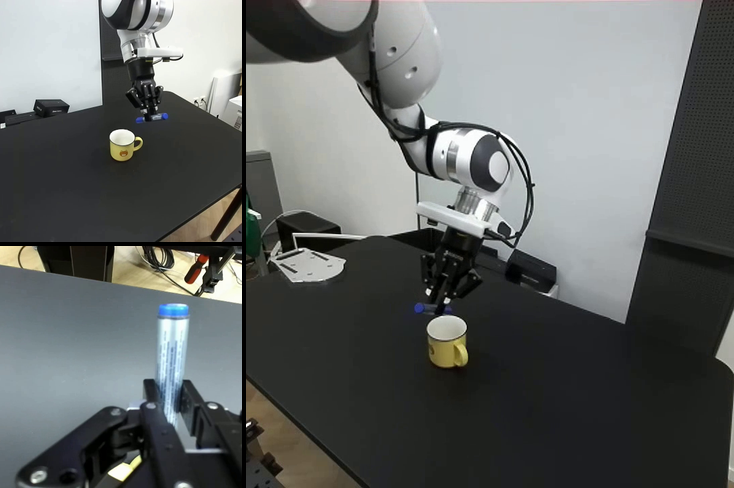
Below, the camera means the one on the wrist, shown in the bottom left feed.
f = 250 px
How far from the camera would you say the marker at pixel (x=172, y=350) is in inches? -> 6.0 inches
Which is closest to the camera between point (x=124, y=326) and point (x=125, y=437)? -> point (x=125, y=437)
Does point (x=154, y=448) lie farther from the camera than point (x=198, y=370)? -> no
